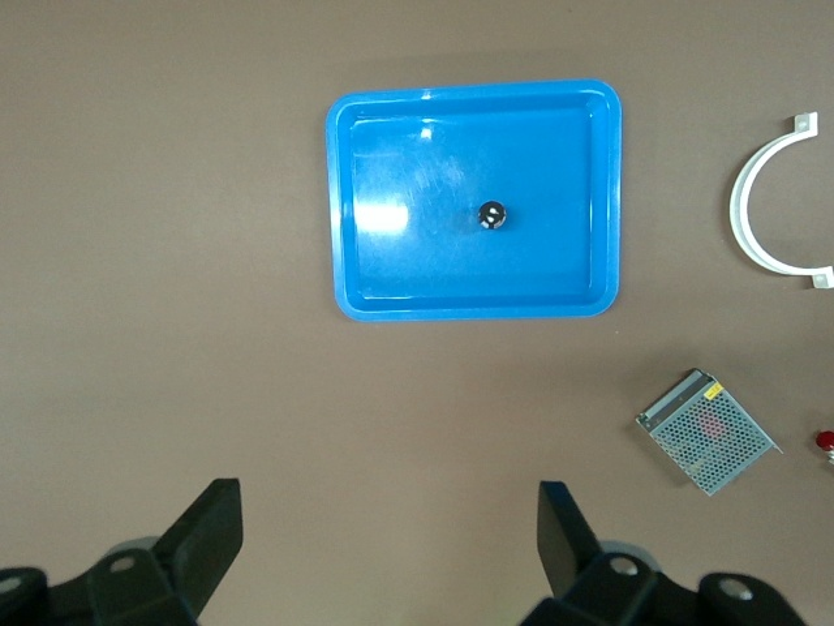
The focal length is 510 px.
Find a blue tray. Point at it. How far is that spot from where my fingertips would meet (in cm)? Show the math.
Where the fingertips would meet: at (389, 509), depth ≈ 16.4 cm
Blue tray: at (418, 157), depth ≈ 60.3 cm
Forward = object depth − fingertip depth = 60.3 − 16.4 = 43.9 cm
Right of the fingertips ≈ 0.8 cm
Down from the fingertips ≈ -25.5 cm
Distance = √(forward² + right² + down²) = √(43.9² + 0.8² + (-25.5)²) = 50.8 cm
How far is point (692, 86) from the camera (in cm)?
57.2
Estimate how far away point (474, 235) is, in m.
0.612
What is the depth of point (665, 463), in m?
0.638
